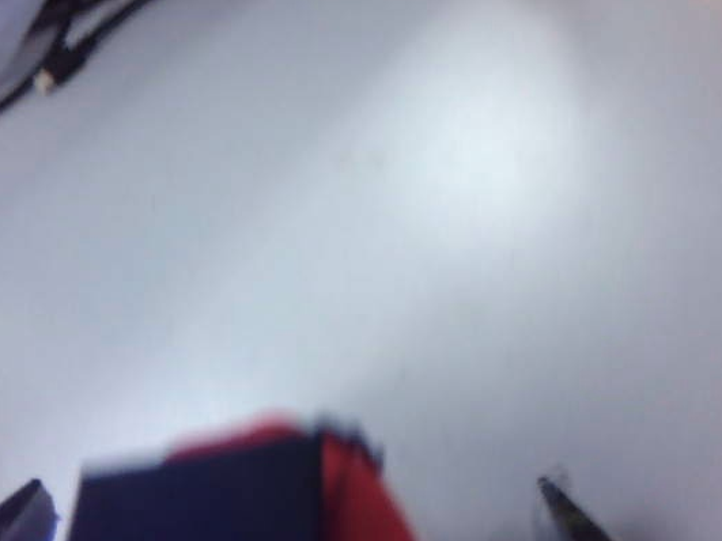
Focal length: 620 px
> Which is further into the scene, the point at (42,34) or the point at (603,519)? Use a full sentence.
From the camera's viewpoint, the farther of the point at (42,34) and the point at (603,519) is the point at (42,34).
